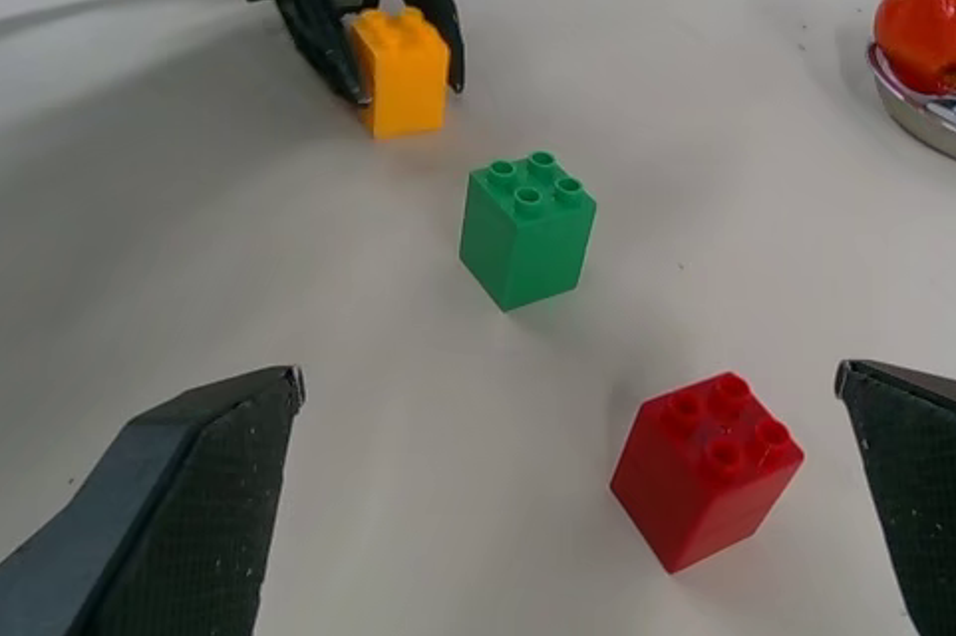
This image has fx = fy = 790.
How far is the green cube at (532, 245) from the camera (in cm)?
26.7
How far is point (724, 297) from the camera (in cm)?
29.4
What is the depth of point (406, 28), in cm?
31.1
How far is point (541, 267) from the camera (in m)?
0.26
